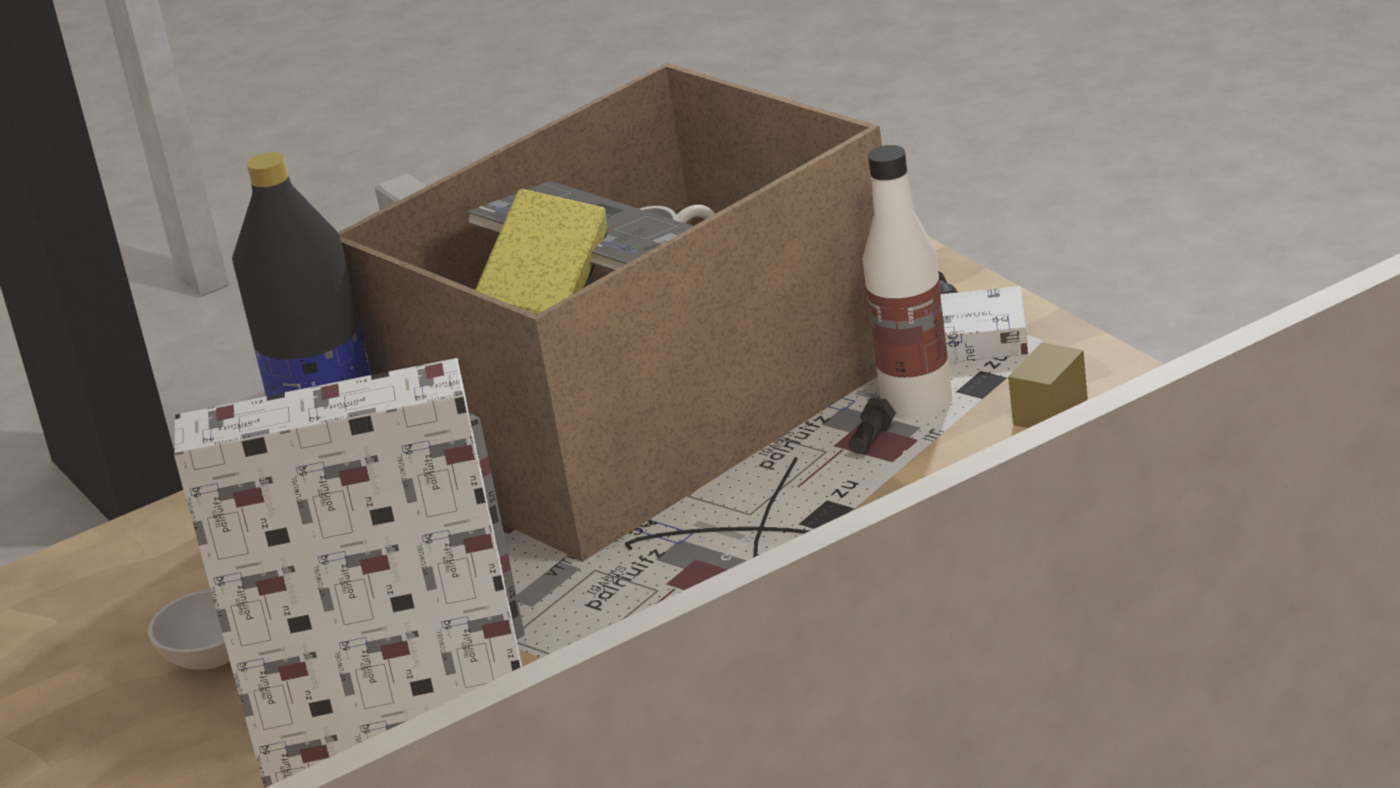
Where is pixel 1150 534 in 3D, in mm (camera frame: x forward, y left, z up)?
(1903, -289, -90)

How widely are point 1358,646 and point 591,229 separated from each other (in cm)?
69.6

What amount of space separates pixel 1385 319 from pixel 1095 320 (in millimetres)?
2057

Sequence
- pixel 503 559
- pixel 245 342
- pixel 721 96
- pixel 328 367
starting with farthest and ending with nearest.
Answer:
pixel 245 342, pixel 721 96, pixel 328 367, pixel 503 559

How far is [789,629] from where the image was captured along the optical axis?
1.765 m

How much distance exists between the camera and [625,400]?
2.325m

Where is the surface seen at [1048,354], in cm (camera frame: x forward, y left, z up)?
(242.7, -28.5, 3.2)

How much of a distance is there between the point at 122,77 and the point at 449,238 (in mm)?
2906

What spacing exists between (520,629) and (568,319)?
239 millimetres

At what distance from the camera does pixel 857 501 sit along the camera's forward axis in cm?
236.2

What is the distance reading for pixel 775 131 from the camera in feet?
8.325

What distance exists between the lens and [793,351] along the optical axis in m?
2.446

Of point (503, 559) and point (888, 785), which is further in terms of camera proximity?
point (503, 559)

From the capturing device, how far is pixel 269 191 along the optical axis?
7.648 ft

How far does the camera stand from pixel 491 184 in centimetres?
250.8

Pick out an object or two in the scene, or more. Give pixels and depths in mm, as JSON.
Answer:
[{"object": "bolt", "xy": [871, 424], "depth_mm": 2426}, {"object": "box", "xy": [347, 557], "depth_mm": 1993}]

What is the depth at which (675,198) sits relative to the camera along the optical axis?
266.5cm

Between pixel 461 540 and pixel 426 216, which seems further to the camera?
pixel 426 216
